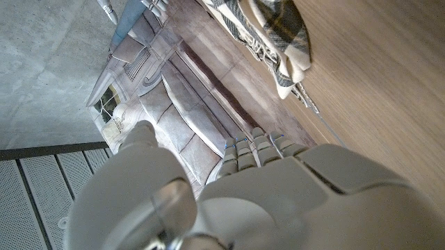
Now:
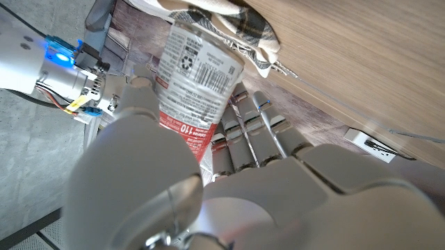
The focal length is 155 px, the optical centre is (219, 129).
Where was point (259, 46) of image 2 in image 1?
[286, 53]
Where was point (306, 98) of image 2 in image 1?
[320, 143]
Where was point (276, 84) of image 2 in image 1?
[293, 115]
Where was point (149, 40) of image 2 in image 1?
[185, 24]
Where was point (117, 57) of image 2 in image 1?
[151, 29]
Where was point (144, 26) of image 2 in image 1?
[186, 10]
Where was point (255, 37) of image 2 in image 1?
[284, 40]
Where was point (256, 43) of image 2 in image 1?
[283, 48]
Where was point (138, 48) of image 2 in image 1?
[172, 27]
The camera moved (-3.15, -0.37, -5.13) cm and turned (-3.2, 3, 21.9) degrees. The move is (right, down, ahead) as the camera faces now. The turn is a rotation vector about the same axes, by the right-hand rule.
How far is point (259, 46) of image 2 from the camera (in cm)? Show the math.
Match in image 1: (286, 53)
Lens distortion: small, but non-square pixels can throw off triangulation
Depth ≈ 25.5 cm
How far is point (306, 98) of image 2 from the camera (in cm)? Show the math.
Match in image 1: (320, 143)
Lens distortion: small
Without the rotation = (320, 143) rotated by (3.2, -3, -21.9) degrees = (306, 98)
Parallax in x = 306 - 306 = 0 px, too small to triangulate
Depth ≈ 59.9 cm
